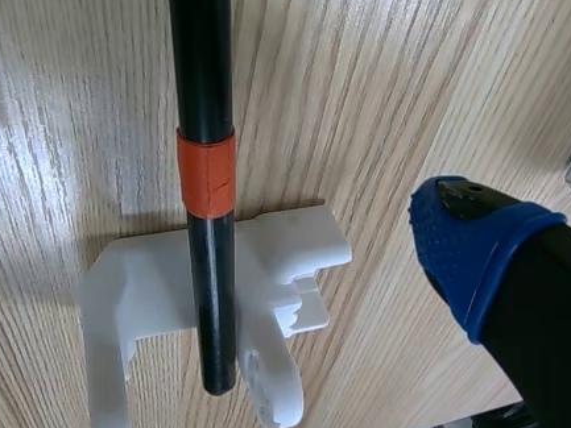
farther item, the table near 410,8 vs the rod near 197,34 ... The table
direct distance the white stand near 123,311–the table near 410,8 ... 11.6 cm
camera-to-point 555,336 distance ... 7.9 cm
